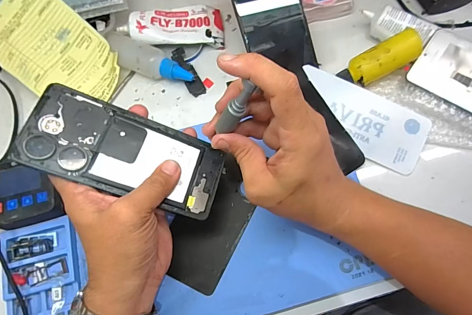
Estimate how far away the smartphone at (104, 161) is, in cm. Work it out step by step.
Edges: (26, 120), (216, 192)
Physical size across the view ≈ 17.9 cm
Size in pixels = sqrt((216 - 26)^2 + (192 - 120)^2) = 203 px
Focal length ≈ 310 px
Distance = focal length * physical size / size in pixels = 310 * 17.9 / 203 = 27.3 cm
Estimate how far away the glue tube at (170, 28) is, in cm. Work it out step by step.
Edges: (116, 27), (223, 30)
Physical size across the view ≈ 13.7 cm
Size in pixels = sqrt((223 - 116)^2 + (30 - 27)^2) = 107 px
Distance = focal length * physical size / size in pixels = 310 * 13.7 / 107 = 39.7 cm
